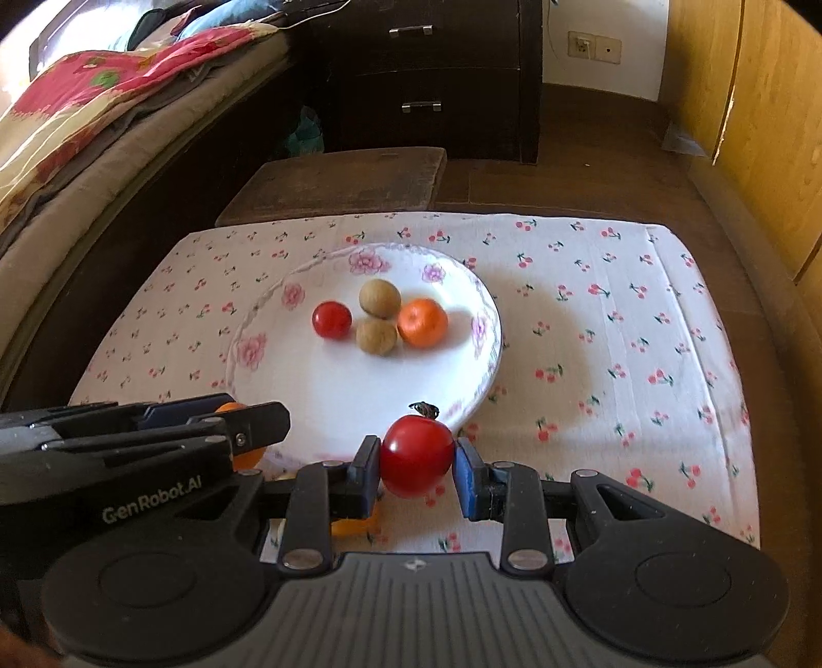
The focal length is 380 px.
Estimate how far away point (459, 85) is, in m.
0.70
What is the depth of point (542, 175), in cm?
82.2
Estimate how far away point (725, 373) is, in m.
0.21
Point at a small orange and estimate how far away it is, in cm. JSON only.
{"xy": [423, 321], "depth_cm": 24.9}
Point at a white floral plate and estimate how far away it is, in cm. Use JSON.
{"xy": [288, 391], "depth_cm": 25.6}
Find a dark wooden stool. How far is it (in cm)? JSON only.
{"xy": [339, 180], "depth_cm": 42.7}
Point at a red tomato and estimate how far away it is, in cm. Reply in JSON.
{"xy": [417, 456], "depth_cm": 13.2}
